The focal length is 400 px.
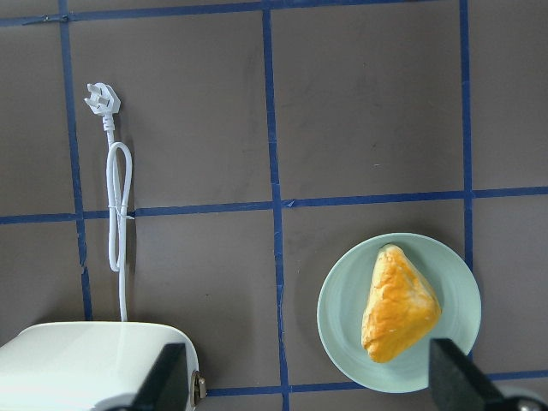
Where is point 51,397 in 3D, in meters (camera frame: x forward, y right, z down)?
(0.346, -0.200, 0.172)

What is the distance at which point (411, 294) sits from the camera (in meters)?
0.45

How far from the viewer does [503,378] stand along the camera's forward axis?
20.06 inches

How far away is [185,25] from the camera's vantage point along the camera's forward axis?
0.47m

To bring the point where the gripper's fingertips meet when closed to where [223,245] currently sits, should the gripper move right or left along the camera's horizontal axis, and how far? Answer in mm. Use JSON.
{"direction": "left", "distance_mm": 80}

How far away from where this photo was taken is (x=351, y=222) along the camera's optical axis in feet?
1.61

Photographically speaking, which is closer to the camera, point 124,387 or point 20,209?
point 124,387

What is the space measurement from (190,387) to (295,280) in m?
0.17

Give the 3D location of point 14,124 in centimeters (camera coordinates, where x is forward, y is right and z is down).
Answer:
(48.1, -32.4, -9.6)

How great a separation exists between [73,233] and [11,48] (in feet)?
0.77

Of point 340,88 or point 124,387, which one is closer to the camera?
point 124,387

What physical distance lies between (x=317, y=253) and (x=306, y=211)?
0.05m

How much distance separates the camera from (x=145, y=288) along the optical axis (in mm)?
498

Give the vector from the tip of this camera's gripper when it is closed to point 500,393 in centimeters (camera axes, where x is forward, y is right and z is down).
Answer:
(-4.8, 5.2, -0.6)

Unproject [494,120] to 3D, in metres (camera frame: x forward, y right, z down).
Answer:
(0.482, 0.263, -0.101)

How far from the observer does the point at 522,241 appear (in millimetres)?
494

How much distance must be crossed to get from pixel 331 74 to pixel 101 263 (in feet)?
1.21

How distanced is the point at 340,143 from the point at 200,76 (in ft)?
0.61

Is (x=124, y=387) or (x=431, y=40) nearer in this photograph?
(x=124, y=387)

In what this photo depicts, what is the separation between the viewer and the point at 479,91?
479mm

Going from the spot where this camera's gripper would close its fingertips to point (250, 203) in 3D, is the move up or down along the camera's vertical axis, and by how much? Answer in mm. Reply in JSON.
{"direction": "up", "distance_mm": 60}

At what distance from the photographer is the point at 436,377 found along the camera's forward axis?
0.457ft

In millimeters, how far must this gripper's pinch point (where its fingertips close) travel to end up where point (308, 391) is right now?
396

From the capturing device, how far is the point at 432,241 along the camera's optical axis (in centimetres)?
46.8

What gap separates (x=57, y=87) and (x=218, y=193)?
23.2 cm
